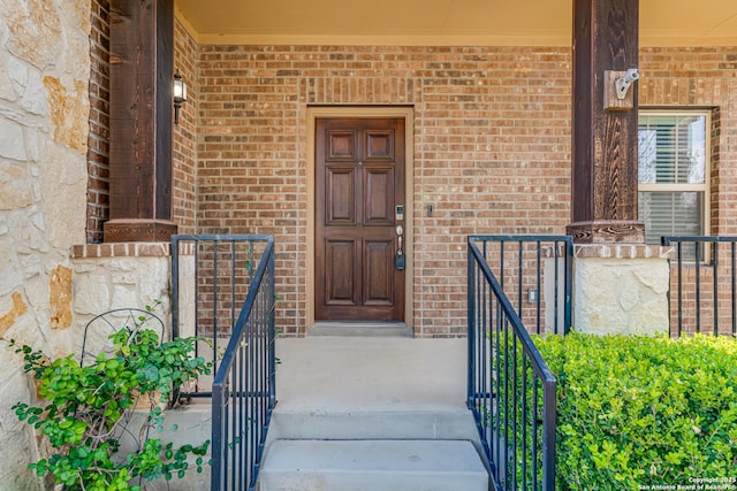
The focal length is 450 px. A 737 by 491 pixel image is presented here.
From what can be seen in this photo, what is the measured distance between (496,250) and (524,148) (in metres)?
0.93

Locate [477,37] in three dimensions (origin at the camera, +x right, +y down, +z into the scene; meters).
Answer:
(0.95, -1.82, 3.93)

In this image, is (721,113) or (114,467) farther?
(721,113)

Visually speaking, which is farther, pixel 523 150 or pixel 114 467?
pixel 523 150

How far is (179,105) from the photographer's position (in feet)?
11.4

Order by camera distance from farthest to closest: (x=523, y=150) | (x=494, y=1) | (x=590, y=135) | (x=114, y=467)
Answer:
(x=523, y=150)
(x=494, y=1)
(x=590, y=135)
(x=114, y=467)

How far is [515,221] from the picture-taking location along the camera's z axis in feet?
13.1

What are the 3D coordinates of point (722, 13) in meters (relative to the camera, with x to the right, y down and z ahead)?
(2.84, -1.86, 3.60)

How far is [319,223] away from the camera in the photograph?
13.4 ft

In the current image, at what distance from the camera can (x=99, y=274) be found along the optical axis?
85.6 inches

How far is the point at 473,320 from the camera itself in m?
2.29

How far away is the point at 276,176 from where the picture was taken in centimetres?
395

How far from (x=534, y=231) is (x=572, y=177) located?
167 centimetres

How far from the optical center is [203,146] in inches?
156

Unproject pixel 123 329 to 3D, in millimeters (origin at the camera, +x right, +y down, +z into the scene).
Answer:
(-1066, 366, 1957)

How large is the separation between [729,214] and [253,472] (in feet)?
14.3

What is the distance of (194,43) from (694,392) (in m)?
4.18

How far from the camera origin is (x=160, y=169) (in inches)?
91.7

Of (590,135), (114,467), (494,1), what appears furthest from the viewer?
(494,1)

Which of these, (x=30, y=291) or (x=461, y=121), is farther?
(x=461, y=121)

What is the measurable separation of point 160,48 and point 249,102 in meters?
1.63

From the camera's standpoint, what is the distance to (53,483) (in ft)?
6.33

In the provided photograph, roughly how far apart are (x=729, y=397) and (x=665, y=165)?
10.8 ft
